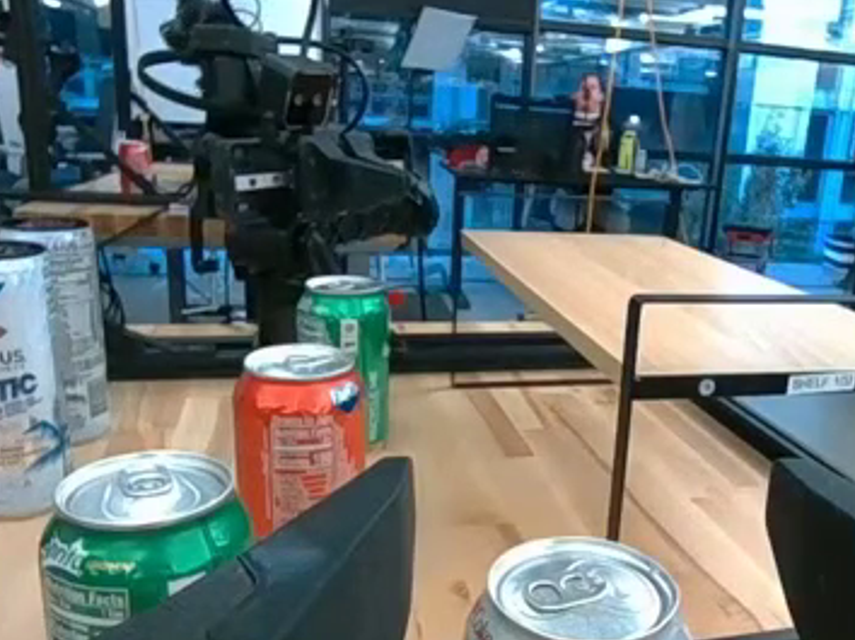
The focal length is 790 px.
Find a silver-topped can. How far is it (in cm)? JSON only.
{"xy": [64, 235], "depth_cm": 51.8}
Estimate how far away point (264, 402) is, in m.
0.37
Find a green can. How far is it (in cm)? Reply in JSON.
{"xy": [148, 525], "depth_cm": 23.5}
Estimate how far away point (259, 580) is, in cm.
7.0
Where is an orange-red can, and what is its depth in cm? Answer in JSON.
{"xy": [298, 411], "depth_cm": 37.1}
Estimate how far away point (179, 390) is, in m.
0.68
